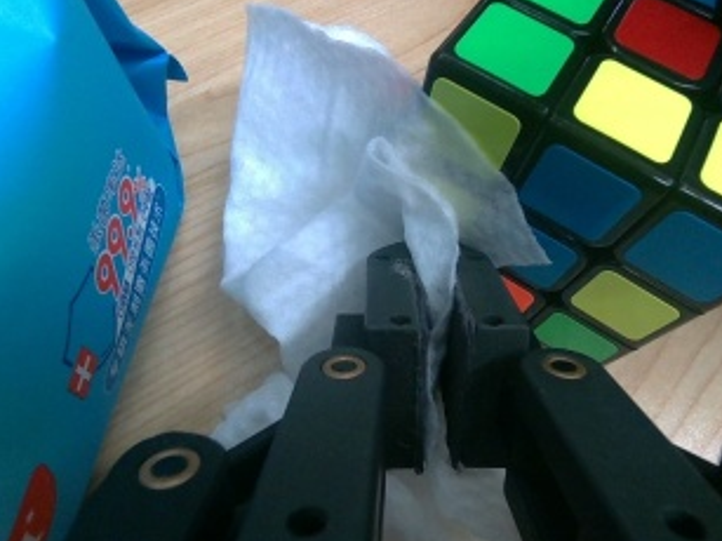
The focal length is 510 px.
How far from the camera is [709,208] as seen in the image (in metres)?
0.064

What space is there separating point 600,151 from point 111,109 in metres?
0.072

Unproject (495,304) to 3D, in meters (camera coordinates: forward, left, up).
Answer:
(0.067, -0.018, -0.005)

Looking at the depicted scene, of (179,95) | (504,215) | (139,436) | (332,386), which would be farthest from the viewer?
(179,95)

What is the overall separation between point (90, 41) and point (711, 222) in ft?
0.285

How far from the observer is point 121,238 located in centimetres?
8.6

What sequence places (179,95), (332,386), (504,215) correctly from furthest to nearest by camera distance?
(179,95), (504,215), (332,386)

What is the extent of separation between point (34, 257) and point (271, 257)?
0.038 m

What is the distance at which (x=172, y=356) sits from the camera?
107 millimetres

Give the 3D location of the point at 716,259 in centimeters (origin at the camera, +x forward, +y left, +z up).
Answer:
(6.8, -4.9, 0.1)

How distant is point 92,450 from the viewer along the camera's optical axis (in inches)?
3.33

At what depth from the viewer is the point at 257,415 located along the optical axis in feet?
0.299

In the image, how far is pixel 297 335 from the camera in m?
0.090

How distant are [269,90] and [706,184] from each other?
78 millimetres

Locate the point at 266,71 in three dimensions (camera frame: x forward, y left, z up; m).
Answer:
(0.102, 0.019, 0.040)

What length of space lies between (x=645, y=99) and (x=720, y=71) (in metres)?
0.016

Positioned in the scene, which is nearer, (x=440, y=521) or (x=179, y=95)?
(x=440, y=521)

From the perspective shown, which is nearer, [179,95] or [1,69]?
[1,69]

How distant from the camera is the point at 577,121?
6.8 cm

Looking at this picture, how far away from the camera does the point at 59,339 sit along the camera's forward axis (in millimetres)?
69

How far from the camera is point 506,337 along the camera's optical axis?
0.062 meters

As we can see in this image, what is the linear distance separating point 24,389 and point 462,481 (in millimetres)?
62

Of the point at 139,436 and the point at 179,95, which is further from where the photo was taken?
the point at 179,95
